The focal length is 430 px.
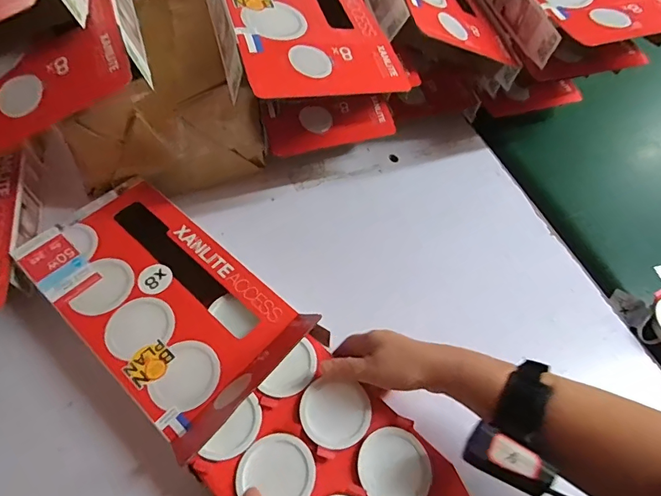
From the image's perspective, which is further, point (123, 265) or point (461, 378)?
point (123, 265)

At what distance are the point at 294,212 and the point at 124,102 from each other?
26.8cm

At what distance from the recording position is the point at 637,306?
570 mm

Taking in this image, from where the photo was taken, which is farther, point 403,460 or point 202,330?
point 202,330

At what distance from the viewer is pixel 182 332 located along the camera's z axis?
0.49 metres

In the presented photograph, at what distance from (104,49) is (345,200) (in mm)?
376

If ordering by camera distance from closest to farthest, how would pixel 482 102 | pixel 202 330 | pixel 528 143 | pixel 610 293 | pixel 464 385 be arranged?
pixel 464 385
pixel 202 330
pixel 610 293
pixel 482 102
pixel 528 143

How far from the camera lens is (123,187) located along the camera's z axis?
0.60 m

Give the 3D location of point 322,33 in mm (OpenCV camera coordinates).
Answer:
(-9, -250, 494)

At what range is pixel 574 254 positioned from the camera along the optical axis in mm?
622

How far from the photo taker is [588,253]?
2.037 ft

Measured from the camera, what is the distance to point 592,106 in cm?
85.9

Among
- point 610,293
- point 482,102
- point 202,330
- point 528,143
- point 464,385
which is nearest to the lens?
point 464,385

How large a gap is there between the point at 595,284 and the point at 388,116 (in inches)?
14.84

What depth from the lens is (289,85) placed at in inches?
17.33

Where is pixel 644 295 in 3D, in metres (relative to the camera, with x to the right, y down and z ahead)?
(0.430, 0.064, 0.577)

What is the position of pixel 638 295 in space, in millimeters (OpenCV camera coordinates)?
(424, 65, 580)

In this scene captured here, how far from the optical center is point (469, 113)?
75.9cm

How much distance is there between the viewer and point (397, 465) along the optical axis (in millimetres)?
423

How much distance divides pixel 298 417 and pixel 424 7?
0.52 metres

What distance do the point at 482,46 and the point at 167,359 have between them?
0.57m

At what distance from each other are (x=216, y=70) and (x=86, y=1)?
15.2 centimetres

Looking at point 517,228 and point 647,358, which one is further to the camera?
point 517,228
